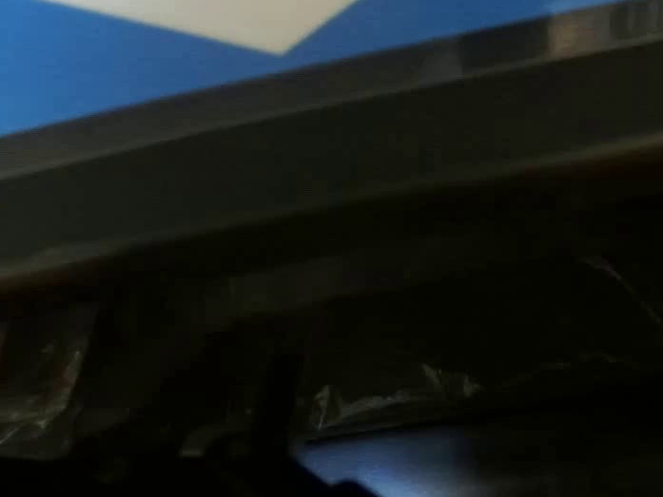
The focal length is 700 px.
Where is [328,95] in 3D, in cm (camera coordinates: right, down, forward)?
(0.0, -2.3, 10.7)

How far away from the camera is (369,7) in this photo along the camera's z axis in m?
0.111

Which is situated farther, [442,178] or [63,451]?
[63,451]

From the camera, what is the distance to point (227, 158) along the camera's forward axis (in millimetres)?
107

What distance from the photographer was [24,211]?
0.111m

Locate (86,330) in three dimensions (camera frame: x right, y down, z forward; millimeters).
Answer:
(-106, 36, 306)

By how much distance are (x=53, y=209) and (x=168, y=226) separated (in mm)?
19

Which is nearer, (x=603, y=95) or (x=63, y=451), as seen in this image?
(x=603, y=95)

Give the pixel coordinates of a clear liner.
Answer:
(24,387)

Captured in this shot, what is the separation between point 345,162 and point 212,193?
0.068 feet

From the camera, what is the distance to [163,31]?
11.6 cm

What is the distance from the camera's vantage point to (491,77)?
0.103 m

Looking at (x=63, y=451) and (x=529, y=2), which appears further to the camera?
(x=63, y=451)

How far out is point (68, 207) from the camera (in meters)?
0.110

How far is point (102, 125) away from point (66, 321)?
0.666 feet

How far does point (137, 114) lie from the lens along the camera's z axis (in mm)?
112

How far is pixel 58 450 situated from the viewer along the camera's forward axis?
0.330 metres
